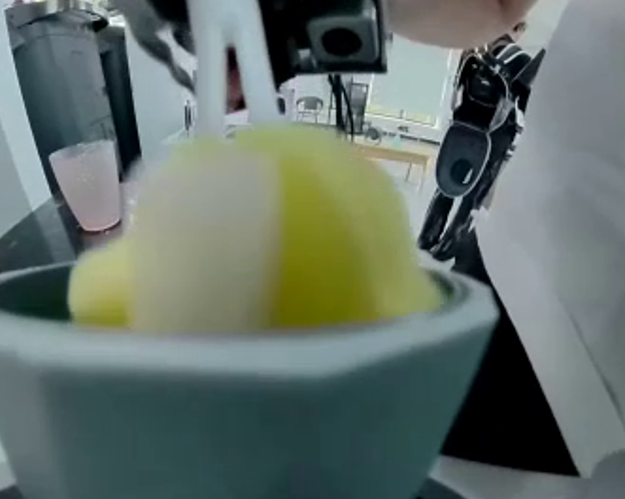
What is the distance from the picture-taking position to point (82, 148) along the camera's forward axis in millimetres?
282

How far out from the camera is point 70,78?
69.3cm

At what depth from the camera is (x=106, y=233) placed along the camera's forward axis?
0.292m

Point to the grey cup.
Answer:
(218, 452)

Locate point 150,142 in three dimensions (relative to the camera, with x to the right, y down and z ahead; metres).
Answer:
(-0.751, -0.566, 1.245)

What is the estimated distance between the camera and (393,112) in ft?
15.903

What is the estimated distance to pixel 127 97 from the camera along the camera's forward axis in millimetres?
1199

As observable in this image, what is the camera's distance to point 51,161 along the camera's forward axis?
0.781ft

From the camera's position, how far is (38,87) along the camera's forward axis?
0.567m

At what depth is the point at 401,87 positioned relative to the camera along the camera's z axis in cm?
470.1

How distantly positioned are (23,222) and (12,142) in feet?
1.180

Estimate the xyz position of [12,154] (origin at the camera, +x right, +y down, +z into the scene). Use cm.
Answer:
(-66.2, -27.7, 42.7)
